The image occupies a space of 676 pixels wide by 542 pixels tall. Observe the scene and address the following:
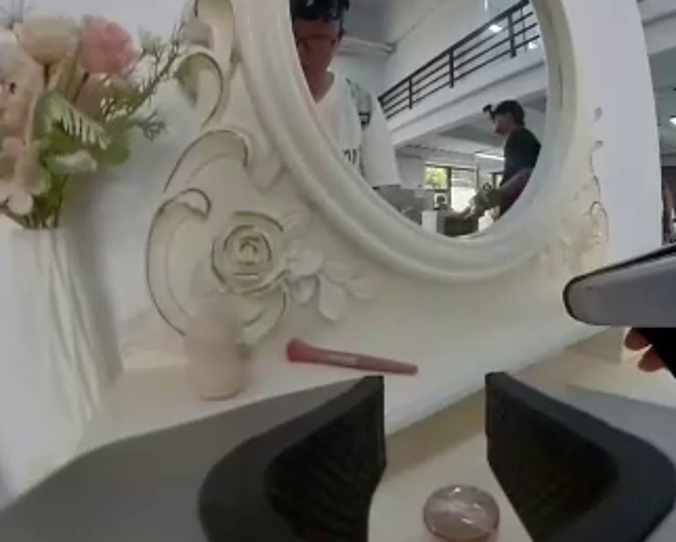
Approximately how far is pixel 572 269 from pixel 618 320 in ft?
1.263

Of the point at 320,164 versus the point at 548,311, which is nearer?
the point at 320,164

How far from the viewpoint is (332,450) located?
7.7cm

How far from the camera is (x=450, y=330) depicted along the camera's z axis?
0.358 m

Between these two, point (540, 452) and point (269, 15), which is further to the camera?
point (269, 15)

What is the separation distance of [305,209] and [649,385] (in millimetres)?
458

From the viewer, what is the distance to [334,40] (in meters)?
0.288

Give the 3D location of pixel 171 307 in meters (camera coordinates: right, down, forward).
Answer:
(-0.137, 0.032, 0.263)

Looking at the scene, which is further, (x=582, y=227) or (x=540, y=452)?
(x=582, y=227)

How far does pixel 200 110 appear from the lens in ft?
0.804

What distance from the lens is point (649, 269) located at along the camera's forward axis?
10.4cm

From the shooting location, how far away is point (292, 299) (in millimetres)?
296

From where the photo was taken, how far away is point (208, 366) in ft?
0.750

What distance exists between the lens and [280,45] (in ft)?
0.794

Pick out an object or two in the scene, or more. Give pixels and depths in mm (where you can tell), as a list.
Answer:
- table [261, 387]: 256 mm
- small bottle [460, 526]
- mirror [404, 43]

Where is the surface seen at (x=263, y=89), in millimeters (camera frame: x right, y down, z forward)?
(-69, -149, 247)

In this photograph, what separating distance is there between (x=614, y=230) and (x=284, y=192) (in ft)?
1.931

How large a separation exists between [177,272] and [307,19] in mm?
265
